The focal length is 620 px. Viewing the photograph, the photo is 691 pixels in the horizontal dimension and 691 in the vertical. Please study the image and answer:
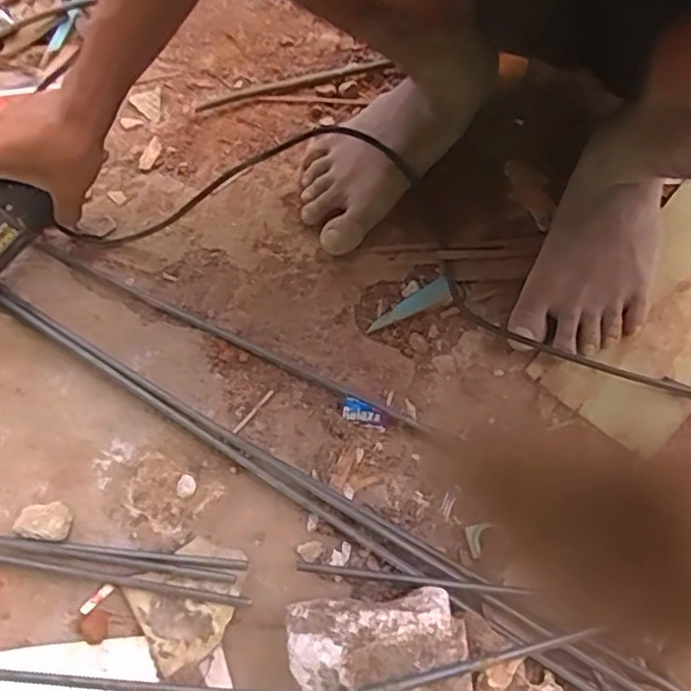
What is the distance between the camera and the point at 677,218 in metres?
0.566

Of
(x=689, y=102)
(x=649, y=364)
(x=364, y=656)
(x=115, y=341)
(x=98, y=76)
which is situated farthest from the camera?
(x=115, y=341)

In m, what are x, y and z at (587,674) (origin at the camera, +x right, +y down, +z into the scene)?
(0.187, 0.254, 0.466)

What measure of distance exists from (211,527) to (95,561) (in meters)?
0.099

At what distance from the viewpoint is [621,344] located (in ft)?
1.781

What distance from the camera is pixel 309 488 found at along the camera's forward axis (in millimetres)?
524

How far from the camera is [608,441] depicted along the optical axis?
52.2cm

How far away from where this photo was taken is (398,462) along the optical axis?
21.19 inches

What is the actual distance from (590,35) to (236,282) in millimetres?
414

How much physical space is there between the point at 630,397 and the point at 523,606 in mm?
199

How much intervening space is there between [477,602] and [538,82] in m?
0.491

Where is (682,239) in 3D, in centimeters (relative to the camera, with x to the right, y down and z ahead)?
(31.0, -9.7, 56.2)

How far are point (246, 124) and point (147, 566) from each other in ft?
1.441

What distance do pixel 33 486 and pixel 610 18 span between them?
2.240 ft

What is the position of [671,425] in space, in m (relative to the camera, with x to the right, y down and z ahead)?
(0.278, 0.069, 0.518)

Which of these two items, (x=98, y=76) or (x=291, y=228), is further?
(x=291, y=228)

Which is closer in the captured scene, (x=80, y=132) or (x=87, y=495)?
(x=80, y=132)

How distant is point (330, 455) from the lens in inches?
21.26

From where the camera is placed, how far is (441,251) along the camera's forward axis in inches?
23.16

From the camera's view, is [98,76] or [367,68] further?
[367,68]

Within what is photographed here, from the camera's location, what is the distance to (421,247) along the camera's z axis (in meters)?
0.593

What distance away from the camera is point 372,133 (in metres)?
0.586

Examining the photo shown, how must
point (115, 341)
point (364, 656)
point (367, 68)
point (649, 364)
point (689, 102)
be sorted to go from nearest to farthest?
1. point (689, 102)
2. point (364, 656)
3. point (649, 364)
4. point (115, 341)
5. point (367, 68)
